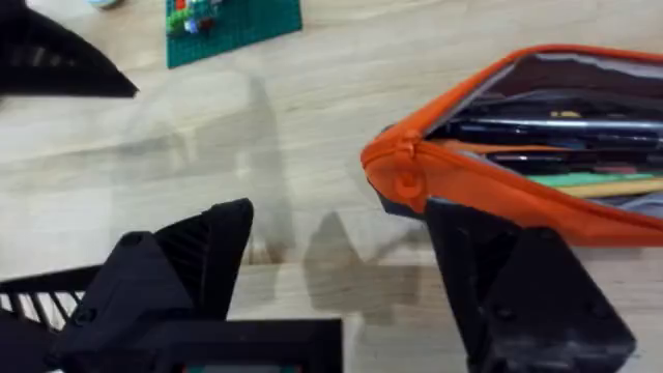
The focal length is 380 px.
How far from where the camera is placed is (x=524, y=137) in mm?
267

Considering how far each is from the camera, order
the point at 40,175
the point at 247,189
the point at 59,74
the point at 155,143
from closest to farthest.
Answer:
1. the point at 59,74
2. the point at 247,189
3. the point at 155,143
4. the point at 40,175

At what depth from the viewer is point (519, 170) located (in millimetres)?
267

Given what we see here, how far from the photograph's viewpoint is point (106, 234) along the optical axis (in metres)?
0.402

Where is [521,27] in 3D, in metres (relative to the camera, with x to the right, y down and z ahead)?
(0.158, -0.131, 0.323)

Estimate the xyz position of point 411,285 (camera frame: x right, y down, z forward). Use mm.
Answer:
(61, 84, 305)

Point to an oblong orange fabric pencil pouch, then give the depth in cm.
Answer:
[519, 177], 21.4 cm

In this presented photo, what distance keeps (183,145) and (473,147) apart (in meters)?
0.287

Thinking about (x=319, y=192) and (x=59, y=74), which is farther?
(x=319, y=192)

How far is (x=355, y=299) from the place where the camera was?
31.5 centimetres

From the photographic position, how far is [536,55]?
0.698ft

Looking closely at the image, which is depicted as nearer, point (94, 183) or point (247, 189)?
point (247, 189)

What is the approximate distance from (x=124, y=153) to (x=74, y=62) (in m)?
0.241

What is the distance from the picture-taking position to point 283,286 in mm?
335

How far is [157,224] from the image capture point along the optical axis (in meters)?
0.386

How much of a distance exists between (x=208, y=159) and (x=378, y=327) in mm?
230

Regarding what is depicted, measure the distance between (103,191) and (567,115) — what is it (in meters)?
0.448

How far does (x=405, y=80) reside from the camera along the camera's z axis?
1.125 feet
